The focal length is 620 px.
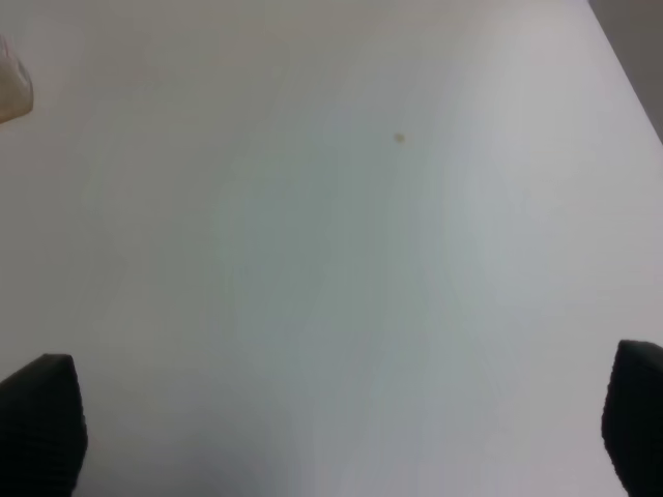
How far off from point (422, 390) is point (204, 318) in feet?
0.447

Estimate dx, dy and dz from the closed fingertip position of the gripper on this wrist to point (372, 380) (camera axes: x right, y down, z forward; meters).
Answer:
(0.020, 0.042, 0.234)

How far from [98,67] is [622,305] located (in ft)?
1.372

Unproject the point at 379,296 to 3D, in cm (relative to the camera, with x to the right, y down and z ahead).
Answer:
(3.1, 2.7, 38.3)

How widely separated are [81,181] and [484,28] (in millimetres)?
337

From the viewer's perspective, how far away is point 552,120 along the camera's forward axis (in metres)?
0.457

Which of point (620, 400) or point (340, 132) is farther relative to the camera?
point (340, 132)

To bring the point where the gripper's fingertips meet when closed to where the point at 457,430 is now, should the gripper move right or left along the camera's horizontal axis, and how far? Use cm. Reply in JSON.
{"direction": "right", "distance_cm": 6.4}

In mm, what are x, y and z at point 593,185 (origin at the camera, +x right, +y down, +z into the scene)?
(178, -45, 425)

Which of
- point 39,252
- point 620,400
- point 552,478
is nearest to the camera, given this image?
point 620,400

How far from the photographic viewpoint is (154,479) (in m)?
0.329

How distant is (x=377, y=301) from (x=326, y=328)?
3.6cm

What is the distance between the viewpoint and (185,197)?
16.89 inches

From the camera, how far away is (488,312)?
1.233 feet

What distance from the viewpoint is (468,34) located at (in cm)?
51.2

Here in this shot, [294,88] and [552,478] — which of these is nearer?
[552,478]

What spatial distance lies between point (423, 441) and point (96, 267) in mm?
228

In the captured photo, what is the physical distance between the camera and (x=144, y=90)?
0.483m

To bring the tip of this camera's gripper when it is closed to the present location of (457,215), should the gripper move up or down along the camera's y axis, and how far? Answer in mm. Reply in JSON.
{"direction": "up", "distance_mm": 55}

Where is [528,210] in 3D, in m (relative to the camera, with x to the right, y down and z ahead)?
(0.132, -0.028, 0.415)

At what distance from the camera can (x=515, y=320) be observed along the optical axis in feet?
1.223

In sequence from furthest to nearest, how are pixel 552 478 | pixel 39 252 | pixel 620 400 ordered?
pixel 39 252 → pixel 552 478 → pixel 620 400

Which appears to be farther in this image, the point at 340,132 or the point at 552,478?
the point at 340,132

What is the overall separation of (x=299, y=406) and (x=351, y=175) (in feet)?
0.552

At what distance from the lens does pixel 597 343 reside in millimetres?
366

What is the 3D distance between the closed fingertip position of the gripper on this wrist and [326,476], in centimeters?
22.4

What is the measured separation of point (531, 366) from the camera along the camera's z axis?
358 millimetres
